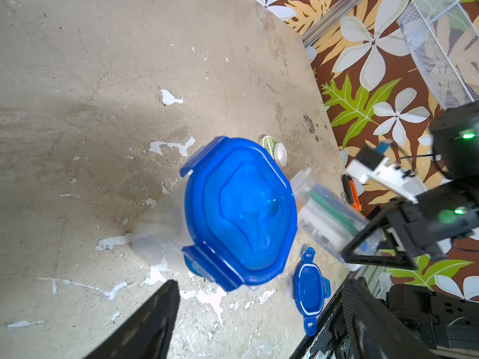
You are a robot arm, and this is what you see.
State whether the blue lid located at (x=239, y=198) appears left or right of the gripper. left
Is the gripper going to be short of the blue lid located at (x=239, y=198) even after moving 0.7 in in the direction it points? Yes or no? yes
